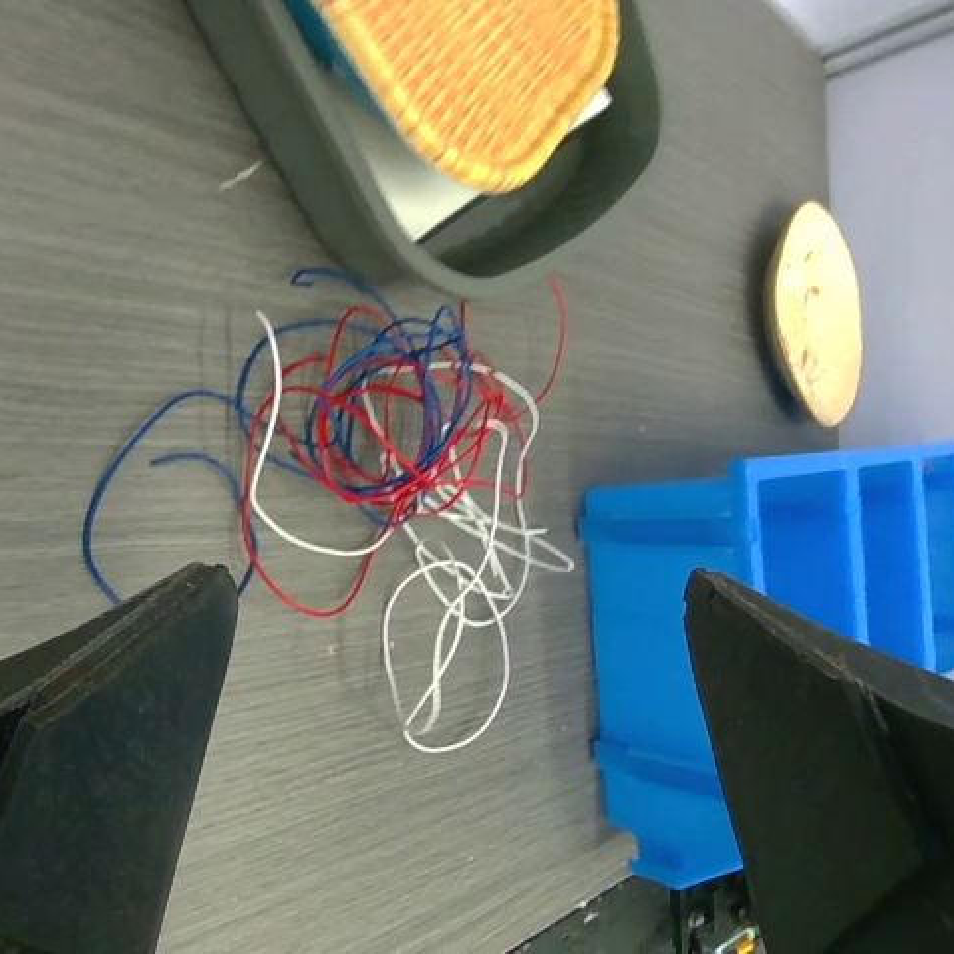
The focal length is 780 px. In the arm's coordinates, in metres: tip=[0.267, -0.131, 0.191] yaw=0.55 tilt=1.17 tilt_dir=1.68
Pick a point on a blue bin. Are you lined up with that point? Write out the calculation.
Blue bin: pixel (851, 535)
Spot straight below the gripper: (102, 571)
Offset right in the picture ≈ 0.414 m
Offset up in the picture ≈ 0.021 m
Picture right, in the arm's axes = (cos(yaw), sin(yaw)) = (cos(0.55), sin(0.55)) = (0.853, 0.523)
Picture up, in the arm's axes = (-sin(yaw), cos(yaw)) = (-0.523, 0.853)
Move = offset right · picture right + offset up · picture up = 0.414 · (0.853, 0.523) + 0.021 · (-0.523, 0.853) = (0.342, 0.234) m
Goal = tip + move = (0.267, -0.131) + (0.342, 0.234) = (0.609, 0.103) m
Distance to move = √(0.342² + 0.234²) = 0.414 m
Lined up (within 0.02 m)? 0.414 ≥ 0.02, so no
